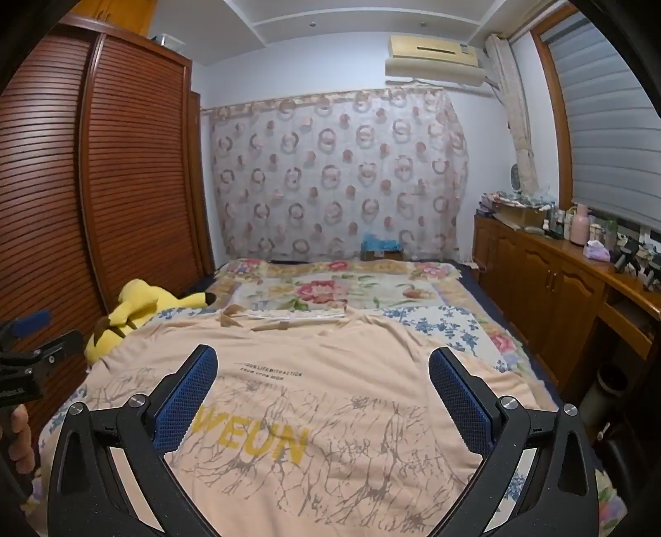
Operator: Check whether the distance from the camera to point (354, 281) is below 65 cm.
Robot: no
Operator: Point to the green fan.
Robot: I can't tell, because I don't see any green fan.
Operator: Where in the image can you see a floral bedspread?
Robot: (450, 326)
